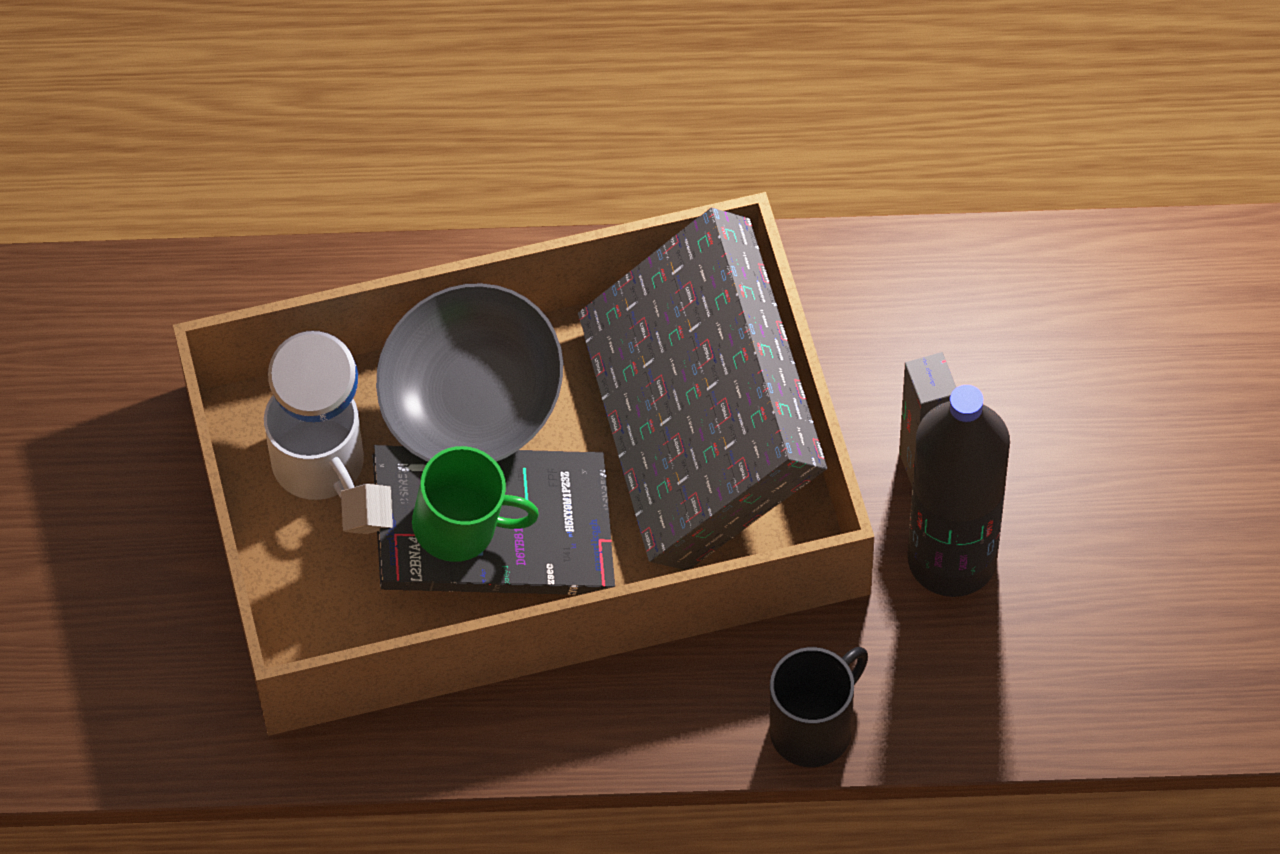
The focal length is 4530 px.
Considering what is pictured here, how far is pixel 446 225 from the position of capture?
549.3cm

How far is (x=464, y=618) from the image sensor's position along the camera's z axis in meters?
4.399

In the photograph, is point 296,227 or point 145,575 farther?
point 296,227

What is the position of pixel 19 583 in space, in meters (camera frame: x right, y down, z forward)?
(-0.607, 0.153, 4.430)

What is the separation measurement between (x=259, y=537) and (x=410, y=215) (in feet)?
3.673

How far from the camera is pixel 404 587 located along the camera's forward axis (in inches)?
170.53

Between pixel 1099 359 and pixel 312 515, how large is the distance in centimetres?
80.0

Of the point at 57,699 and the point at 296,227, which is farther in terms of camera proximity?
the point at 296,227

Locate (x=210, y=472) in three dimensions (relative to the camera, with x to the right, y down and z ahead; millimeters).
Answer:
(-412, 44, 4350)

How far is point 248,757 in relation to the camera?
433.4 cm

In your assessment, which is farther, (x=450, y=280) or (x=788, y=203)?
(x=788, y=203)

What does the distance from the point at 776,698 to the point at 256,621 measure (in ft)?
1.733

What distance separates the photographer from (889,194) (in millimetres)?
5504

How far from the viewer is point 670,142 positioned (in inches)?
218.35

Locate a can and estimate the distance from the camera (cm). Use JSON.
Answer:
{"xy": [313, 376], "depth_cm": 439.6}

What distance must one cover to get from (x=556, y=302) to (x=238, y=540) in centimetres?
40.5

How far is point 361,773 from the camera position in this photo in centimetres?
432.3

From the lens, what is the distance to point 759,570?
4304 millimetres

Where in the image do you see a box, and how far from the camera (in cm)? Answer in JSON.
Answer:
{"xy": [701, 390], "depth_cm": 437.6}
